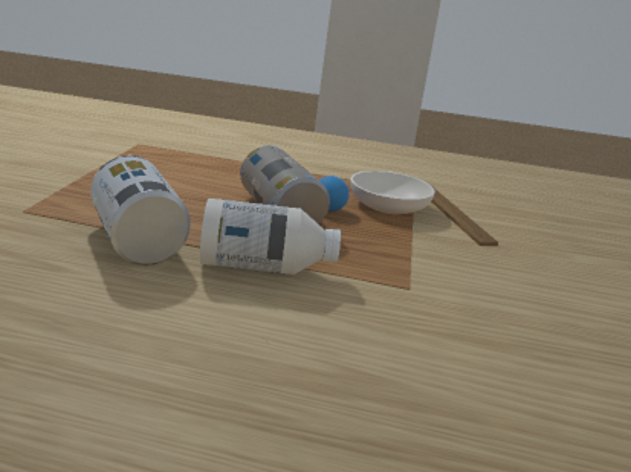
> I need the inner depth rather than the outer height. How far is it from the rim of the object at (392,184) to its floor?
~2.5 cm
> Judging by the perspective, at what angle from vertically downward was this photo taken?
~67°
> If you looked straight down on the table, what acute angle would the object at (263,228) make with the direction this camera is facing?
~85°
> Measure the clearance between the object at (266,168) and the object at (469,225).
~17.4 cm
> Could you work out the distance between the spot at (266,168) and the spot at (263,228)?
~15.2 cm
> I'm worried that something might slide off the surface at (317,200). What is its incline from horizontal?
~90°
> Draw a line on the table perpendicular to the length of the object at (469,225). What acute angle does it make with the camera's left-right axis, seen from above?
~17°
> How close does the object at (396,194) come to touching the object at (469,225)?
~2.5 cm
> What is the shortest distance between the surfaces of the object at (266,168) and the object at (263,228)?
~4.1 cm
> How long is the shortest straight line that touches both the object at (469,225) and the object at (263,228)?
~19.9 cm
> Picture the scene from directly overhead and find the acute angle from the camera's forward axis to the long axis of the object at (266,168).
~27°
